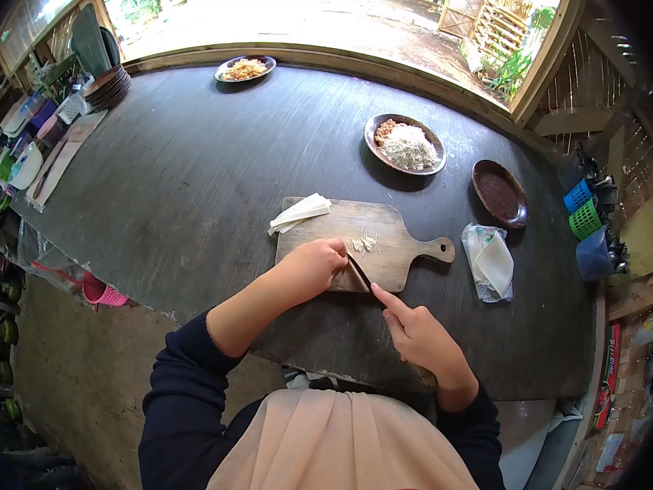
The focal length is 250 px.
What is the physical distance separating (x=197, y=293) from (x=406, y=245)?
1.188 ft

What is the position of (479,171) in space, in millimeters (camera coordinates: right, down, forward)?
(379, -181, 512)

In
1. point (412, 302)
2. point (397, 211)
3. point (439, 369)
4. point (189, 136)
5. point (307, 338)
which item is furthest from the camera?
point (189, 136)

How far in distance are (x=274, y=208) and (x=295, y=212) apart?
0.050m

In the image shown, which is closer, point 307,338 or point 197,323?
point 197,323

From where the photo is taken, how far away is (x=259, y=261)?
1.311ft

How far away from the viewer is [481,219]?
1.564 feet

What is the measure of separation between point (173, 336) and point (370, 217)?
368 millimetres

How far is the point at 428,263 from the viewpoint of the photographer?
0.427 m

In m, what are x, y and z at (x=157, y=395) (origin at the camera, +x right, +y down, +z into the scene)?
(-0.196, 0.178, 0.204)

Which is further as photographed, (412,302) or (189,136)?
(189,136)

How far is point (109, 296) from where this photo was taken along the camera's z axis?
1017 millimetres

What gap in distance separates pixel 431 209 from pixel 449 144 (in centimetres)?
23.3

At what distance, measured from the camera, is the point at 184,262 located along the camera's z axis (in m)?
0.384

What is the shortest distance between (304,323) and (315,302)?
0.121 feet

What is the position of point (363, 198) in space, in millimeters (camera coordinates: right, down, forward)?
(70, -89, 465)

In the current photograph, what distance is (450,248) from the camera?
0.428 meters

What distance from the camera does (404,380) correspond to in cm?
34.6

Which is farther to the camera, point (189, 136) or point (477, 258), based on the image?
point (189, 136)

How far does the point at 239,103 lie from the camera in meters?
0.553

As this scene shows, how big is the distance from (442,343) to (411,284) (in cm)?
14.2

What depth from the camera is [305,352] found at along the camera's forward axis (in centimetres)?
35.5

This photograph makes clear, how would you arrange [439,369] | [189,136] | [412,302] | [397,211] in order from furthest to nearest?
[189,136]
[397,211]
[412,302]
[439,369]
